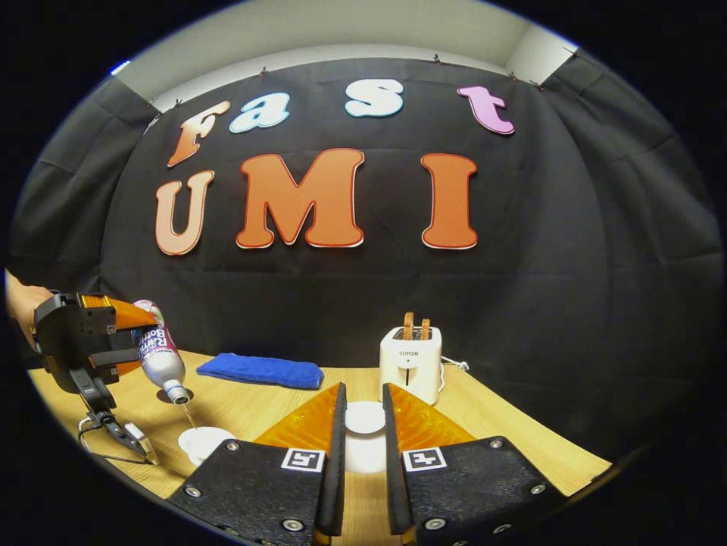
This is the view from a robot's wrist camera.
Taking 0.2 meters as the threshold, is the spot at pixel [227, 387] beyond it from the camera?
yes
